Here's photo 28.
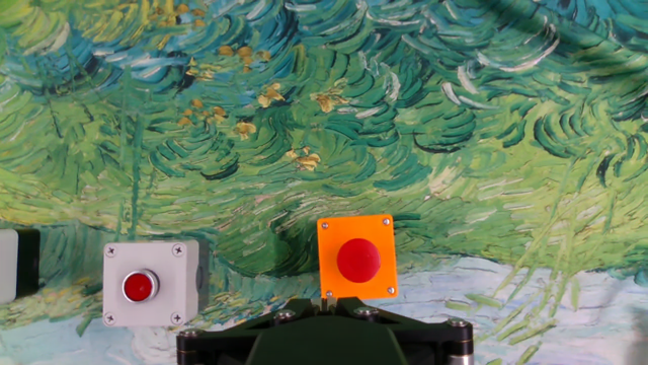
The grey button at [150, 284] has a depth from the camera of 401 millimeters.
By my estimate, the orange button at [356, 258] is 410 millimeters from the camera.
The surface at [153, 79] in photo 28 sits 508 millimeters from the camera.
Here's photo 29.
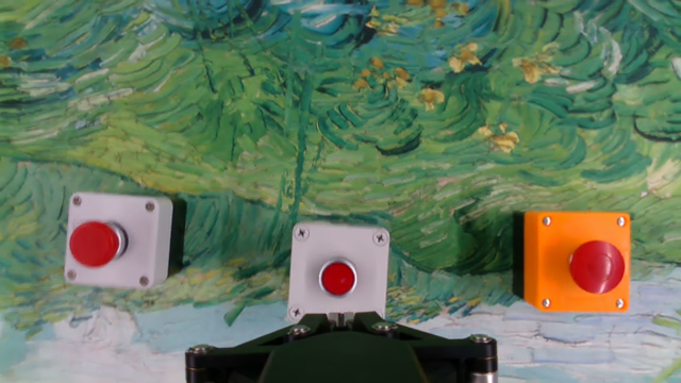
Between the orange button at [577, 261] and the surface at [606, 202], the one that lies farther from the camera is the surface at [606, 202].
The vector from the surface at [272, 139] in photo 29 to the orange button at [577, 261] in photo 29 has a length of 275 millimeters.
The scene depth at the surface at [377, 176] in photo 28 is 500 millimeters.
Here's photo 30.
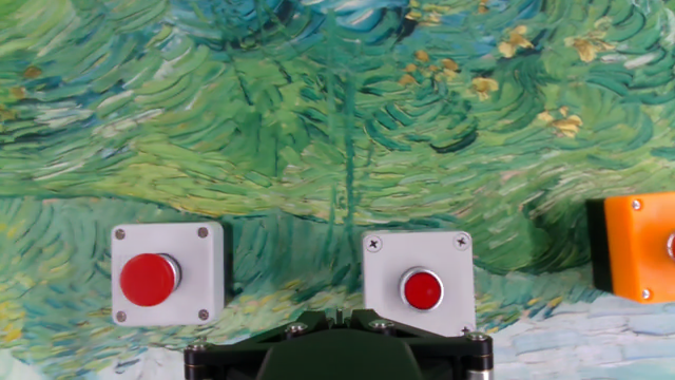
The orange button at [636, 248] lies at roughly 343 millimeters from the camera.
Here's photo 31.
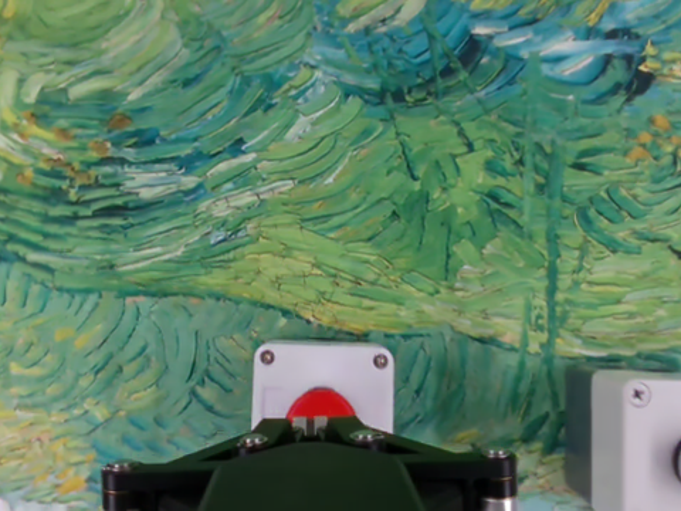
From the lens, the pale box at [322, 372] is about 324 millimeters away.
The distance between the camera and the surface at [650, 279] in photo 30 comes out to 342 millimeters.
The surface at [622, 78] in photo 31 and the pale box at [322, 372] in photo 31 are 261 millimeters apart.
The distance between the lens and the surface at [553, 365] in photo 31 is 392 millimeters.
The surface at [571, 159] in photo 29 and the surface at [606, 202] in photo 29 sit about 50 millimeters from each other.
